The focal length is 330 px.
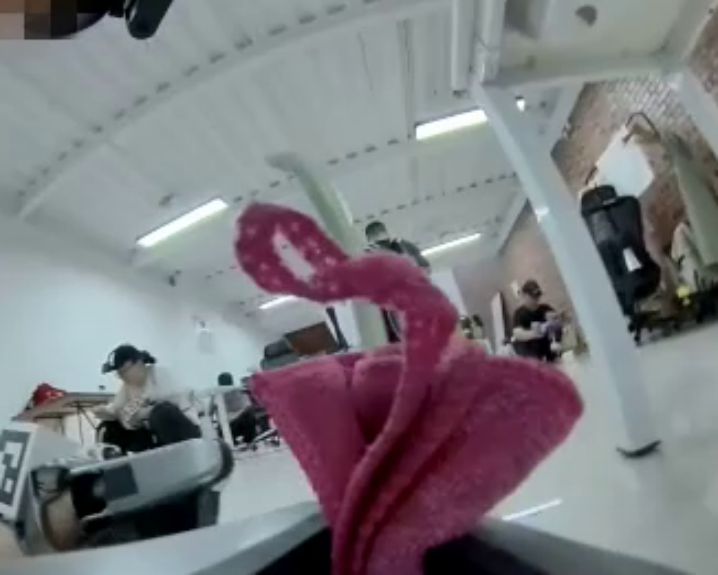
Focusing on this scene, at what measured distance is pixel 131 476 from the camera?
0.15m

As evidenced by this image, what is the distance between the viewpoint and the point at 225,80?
2.40m

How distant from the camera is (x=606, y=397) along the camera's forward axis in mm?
413

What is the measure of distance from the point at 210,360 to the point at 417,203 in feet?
13.86

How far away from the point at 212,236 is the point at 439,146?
326.6cm

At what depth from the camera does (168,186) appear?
11.362 feet

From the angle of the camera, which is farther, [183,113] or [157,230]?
[157,230]

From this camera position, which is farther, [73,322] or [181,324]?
[181,324]

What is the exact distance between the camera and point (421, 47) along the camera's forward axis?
2727mm

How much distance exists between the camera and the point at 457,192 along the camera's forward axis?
5.22 m

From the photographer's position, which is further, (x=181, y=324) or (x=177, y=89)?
(x=181, y=324)

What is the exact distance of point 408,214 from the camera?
18.109ft

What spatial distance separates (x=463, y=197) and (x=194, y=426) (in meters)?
5.05

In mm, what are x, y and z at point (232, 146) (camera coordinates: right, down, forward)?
(-1298, -1480, 3286)

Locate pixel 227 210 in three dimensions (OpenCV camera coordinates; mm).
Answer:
(-1654, -1004, 4105)

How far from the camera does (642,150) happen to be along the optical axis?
192.2 centimetres

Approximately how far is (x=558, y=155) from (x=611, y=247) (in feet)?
7.46

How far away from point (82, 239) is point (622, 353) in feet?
16.30

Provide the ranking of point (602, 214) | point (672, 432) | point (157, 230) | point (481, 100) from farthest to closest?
point (157, 230) > point (602, 214) > point (481, 100) > point (672, 432)

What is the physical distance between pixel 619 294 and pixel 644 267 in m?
0.25

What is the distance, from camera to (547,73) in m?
0.59

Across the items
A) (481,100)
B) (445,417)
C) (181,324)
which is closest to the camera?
(445,417)

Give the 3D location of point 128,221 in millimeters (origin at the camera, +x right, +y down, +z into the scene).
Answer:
(-2832, -891, 3702)
